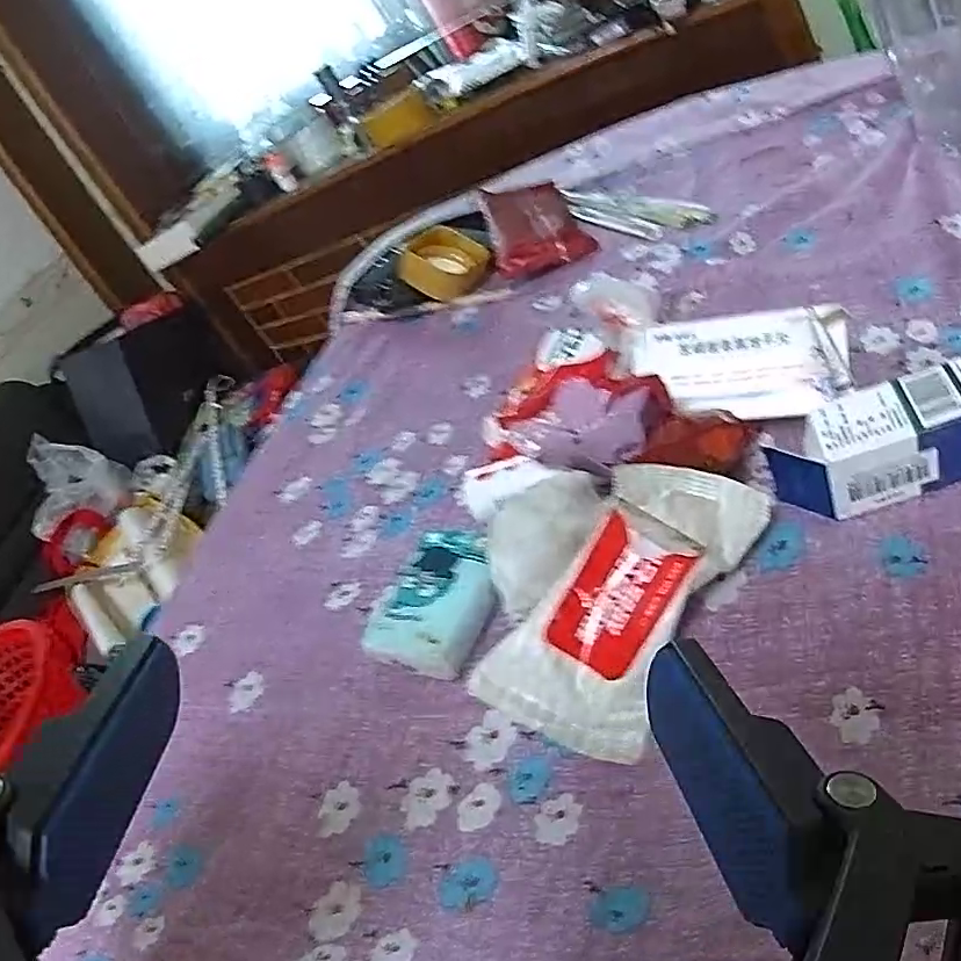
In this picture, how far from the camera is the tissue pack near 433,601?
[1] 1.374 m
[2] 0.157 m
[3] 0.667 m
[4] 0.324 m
[4] 0.324 m
